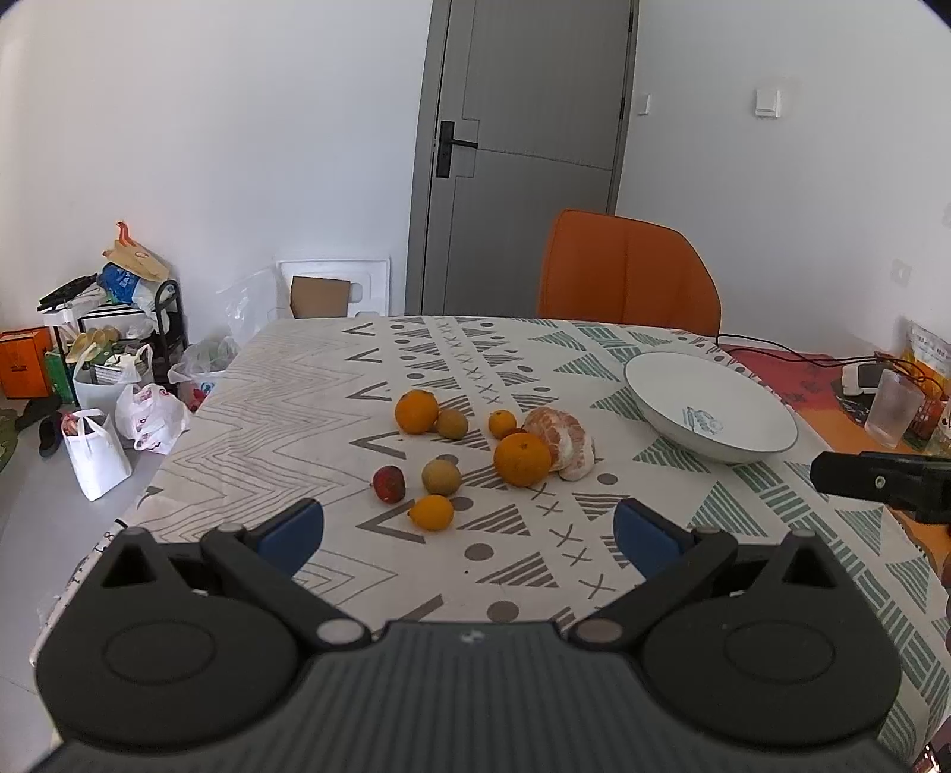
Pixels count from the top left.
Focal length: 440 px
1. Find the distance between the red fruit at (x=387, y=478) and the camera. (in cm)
29.6 centimetres
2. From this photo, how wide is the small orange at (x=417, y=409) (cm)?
3.7 centimetres
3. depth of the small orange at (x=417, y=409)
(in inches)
14.3 inches
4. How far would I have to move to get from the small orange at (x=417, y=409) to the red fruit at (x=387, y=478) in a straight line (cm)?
8.3 centimetres
